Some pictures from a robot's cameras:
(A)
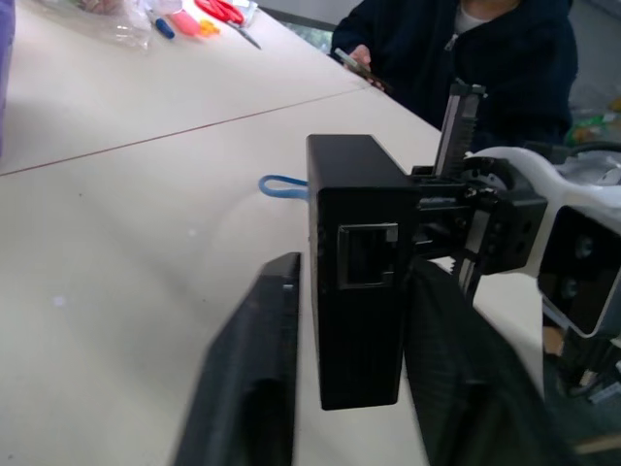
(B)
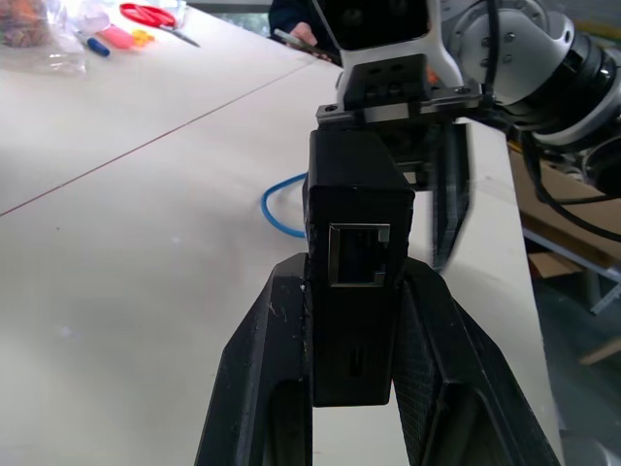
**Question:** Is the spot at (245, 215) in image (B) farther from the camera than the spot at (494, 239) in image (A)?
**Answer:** Yes.

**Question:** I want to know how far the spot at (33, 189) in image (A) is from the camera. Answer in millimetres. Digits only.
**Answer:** 218

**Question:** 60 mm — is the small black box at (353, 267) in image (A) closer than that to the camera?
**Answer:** No.

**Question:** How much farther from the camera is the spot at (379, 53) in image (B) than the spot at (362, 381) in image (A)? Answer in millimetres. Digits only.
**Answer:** 69

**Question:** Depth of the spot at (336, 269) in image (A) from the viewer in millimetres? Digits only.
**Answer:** 83

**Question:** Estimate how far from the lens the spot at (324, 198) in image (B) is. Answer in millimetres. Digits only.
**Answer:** 76

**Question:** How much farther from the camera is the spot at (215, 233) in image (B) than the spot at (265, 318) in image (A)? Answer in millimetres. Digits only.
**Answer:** 200

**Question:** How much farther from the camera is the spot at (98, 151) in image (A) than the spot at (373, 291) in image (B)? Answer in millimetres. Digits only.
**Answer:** 184

